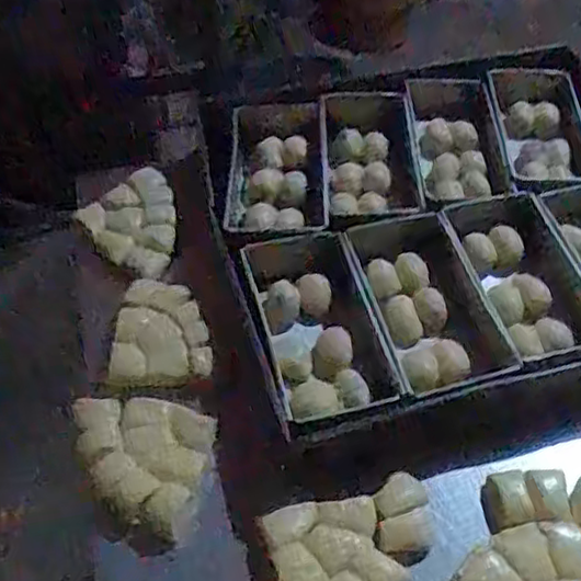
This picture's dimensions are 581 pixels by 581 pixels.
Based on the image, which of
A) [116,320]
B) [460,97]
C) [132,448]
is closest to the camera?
[132,448]

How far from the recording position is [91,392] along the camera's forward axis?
2.074 feet

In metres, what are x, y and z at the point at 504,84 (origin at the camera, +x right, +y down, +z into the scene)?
(0.251, -0.241, 0.858)

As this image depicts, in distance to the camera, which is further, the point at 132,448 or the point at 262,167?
the point at 262,167

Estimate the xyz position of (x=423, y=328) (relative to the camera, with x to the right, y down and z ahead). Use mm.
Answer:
(122, 35, 670)

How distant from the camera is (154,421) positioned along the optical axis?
24.27 inches

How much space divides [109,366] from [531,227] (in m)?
0.423

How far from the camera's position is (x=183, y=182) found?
774 millimetres

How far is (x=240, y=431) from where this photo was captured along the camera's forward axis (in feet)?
1.980

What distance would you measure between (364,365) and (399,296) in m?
0.079

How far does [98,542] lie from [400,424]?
24.3 centimetres

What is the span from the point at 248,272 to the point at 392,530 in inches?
10.72

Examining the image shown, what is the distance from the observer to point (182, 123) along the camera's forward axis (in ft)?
2.552

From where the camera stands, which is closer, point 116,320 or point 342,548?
point 342,548

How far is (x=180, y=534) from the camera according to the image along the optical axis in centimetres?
56.6

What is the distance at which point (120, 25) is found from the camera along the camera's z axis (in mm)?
460

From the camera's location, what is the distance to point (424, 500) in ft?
1.851

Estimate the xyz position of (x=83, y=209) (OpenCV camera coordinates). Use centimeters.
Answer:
(-21.1, -8.2, 79.1)

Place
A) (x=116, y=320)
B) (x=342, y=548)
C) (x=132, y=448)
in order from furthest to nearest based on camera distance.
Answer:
(x=116, y=320) > (x=132, y=448) > (x=342, y=548)

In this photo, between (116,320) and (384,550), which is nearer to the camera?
(384,550)

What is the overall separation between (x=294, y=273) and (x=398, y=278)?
0.098 m

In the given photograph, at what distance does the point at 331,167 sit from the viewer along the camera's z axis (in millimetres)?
784

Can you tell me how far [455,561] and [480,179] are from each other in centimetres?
40.4
